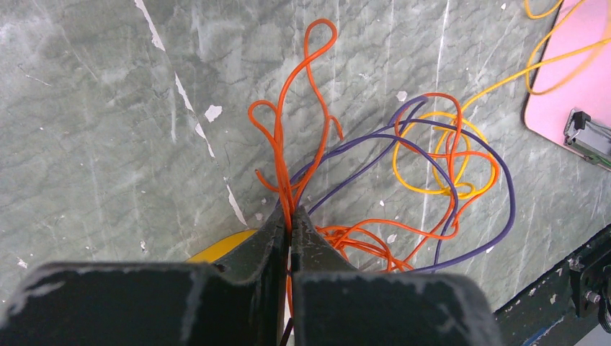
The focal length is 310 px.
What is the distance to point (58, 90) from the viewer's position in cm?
12.5

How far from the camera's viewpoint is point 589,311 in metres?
0.339

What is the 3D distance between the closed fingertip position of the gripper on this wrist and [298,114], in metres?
0.053

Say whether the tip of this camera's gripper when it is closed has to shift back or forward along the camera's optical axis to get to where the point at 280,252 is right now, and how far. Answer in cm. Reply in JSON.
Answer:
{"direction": "back", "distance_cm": 5.6}

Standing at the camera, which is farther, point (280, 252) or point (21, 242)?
point (21, 242)

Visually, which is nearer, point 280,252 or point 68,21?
point 280,252

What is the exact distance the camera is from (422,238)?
225mm

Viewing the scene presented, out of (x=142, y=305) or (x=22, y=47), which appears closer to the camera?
(x=142, y=305)

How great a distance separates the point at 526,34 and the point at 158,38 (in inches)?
9.46

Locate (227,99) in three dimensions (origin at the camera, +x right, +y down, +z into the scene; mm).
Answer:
(-38, -37, 151)

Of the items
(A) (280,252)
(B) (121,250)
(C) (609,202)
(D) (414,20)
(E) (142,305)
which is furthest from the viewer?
(C) (609,202)

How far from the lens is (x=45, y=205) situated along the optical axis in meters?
0.133

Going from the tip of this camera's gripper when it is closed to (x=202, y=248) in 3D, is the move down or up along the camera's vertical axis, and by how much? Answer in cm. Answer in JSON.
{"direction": "down", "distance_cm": 2.1}

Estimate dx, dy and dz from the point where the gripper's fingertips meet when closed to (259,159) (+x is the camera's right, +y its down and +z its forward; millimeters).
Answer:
(-18, -25, 15)

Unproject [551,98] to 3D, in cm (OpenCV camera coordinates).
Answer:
(19.4, -6.0, 24.1)

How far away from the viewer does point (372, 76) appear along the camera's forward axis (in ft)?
0.587

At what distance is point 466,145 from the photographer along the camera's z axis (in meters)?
0.216

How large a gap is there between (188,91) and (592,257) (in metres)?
0.417

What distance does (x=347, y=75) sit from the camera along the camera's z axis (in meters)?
0.173

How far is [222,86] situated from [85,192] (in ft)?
0.255

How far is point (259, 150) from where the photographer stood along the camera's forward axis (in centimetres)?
16.4

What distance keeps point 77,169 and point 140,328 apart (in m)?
0.134

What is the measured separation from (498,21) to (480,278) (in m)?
0.200

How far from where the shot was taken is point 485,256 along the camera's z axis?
259 millimetres

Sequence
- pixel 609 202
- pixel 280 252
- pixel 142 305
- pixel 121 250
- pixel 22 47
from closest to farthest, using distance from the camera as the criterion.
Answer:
pixel 142 305, pixel 280 252, pixel 22 47, pixel 121 250, pixel 609 202

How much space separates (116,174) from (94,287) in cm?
12.6

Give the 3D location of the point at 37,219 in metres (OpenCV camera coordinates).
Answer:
(-0.115, 0.019, 0.133)
